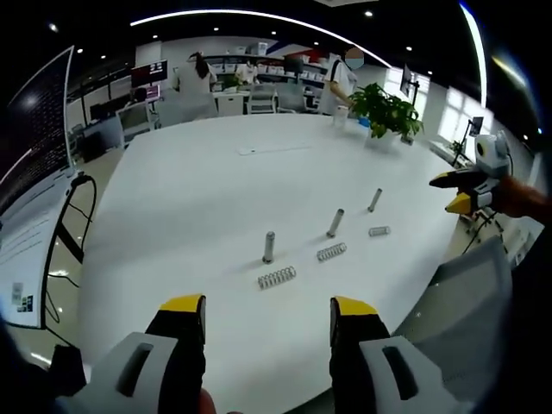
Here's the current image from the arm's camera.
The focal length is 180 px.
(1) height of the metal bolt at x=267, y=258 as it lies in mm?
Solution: 59mm
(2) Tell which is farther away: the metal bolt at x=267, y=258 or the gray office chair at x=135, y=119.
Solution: the gray office chair
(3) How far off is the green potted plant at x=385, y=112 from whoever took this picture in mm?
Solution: 607mm
